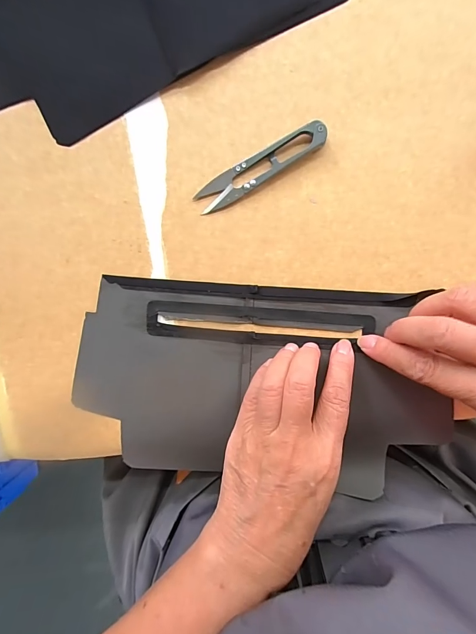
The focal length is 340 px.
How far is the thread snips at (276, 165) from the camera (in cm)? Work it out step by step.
Opposite edges: (200, 214), (327, 132)
Physical size ≈ 11.1 cm
Size in the image = √((327 − 200)² + (214 − 132)²) = 151 px
Distance from the camera = focal length × physical size / size in the image = 340 × 11.1 / 151 = 25.0 cm
